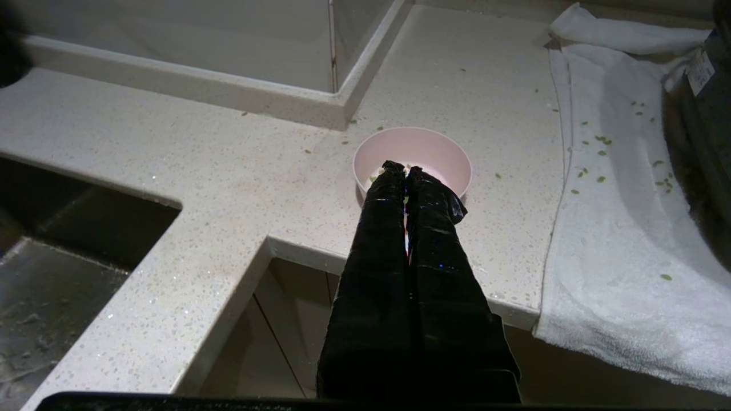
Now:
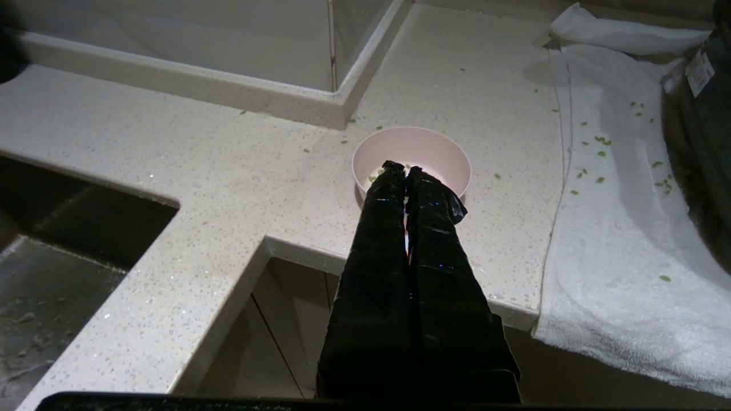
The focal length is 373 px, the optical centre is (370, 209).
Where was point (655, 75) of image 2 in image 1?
[655, 74]
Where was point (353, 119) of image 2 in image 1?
[354, 119]
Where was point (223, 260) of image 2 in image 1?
[225, 260]
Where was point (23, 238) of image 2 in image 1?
[26, 240]
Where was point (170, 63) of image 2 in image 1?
[172, 65]
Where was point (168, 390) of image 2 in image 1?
[171, 390]
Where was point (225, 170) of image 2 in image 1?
[227, 171]
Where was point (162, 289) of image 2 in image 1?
[165, 289]
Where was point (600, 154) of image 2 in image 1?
[601, 153]
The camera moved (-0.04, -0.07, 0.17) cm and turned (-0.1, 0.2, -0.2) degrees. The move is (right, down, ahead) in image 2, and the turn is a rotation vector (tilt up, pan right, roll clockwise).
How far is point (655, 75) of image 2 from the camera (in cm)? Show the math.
Match in image 1: (655, 74)
Lens distortion: small
Corrected for the turn = (655, 74) rotated by (0.1, -0.2, 0.2) degrees = (654, 75)
Disparity in x = 654 − 655 = -1 px, too small to triangulate
Depth ≈ 55.8 cm
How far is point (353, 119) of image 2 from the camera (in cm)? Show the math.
Match in image 1: (354, 119)
Lens distortion: small
Corrected for the turn = (354, 119) rotated by (0.1, -0.2, 0.2) degrees = (353, 118)
Disparity in y = 118 − 119 = -1 px, too small to triangulate
Depth ≈ 48.8 cm
